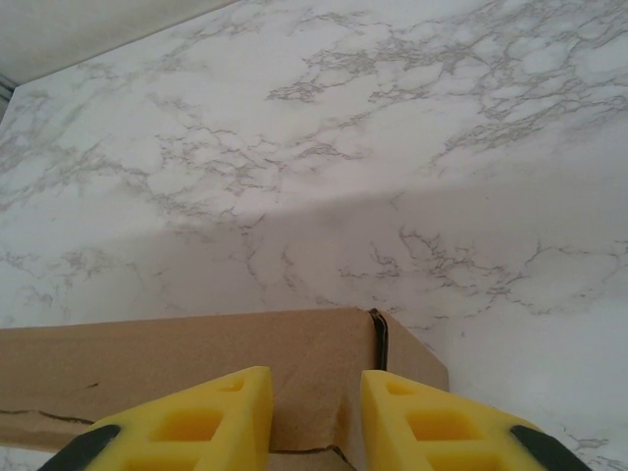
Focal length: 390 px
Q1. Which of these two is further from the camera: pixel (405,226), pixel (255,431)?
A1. Pixel (405,226).

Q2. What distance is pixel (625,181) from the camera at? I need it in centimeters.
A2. About 24.5 cm.

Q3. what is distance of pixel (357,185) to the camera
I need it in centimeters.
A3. About 32.5 cm.

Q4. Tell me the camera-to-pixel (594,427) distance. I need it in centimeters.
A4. About 21.1 cm.

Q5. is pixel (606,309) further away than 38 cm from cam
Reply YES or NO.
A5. NO.

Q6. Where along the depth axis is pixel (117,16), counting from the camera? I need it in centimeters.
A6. About 56.4 cm.

